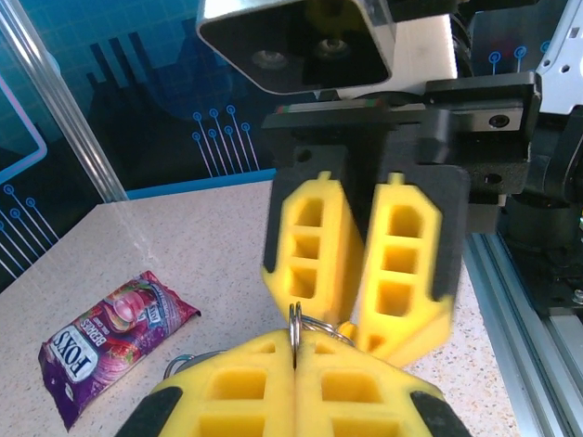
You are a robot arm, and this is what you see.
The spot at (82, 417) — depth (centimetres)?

35.2

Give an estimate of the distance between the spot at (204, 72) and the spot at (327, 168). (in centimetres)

62.6

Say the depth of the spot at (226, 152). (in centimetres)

75.6

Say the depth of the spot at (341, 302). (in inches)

4.9

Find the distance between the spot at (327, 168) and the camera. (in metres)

0.125

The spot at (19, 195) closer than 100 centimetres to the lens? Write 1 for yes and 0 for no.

1

